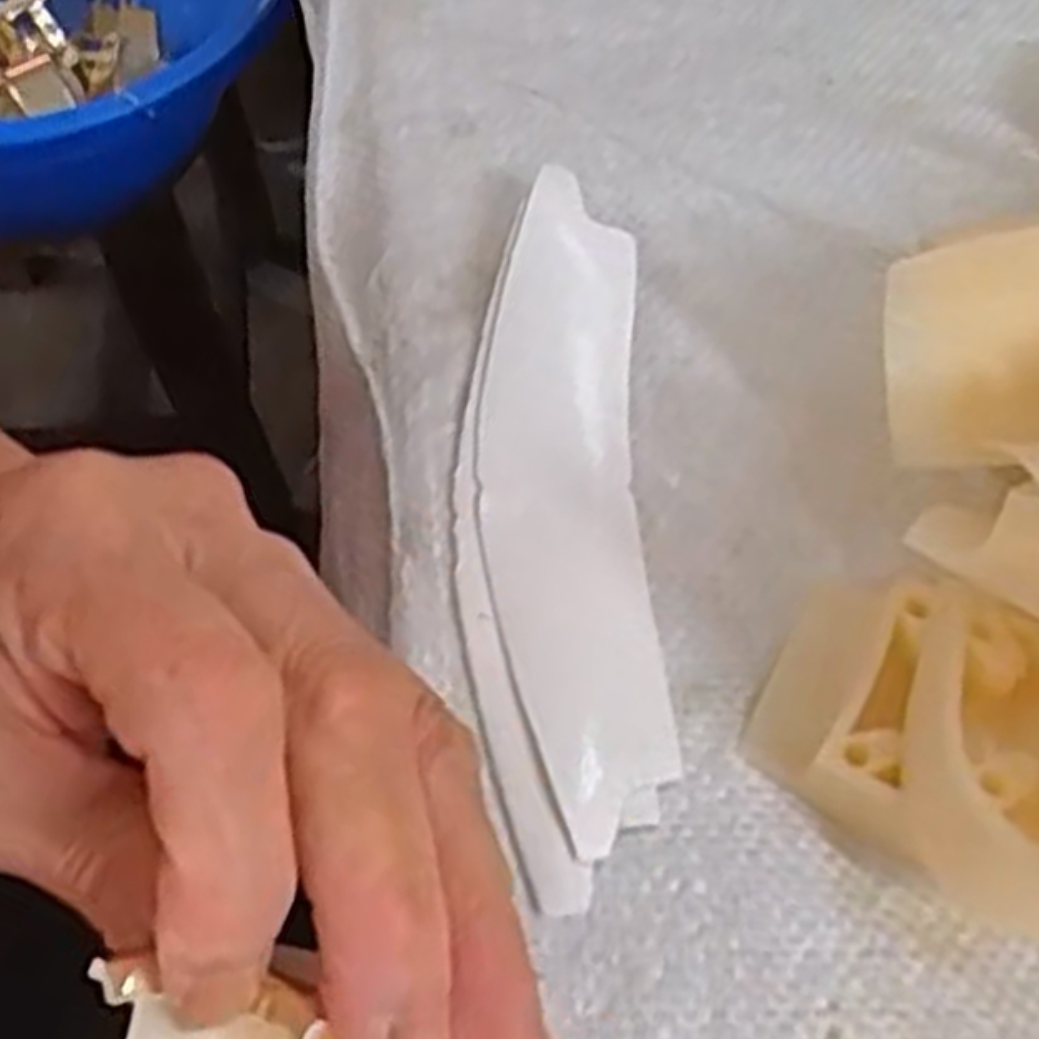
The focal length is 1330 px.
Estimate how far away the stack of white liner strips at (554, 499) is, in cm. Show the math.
Edges: (526, 201), (587, 906)
True span ≈ 15.2 cm
Apparent span = √((587 − 526)² + (906 − 201)²) = 708 px
Depth = focal length × true span / apparent span = 1330 × 15.2 / 708 = 28.6 cm
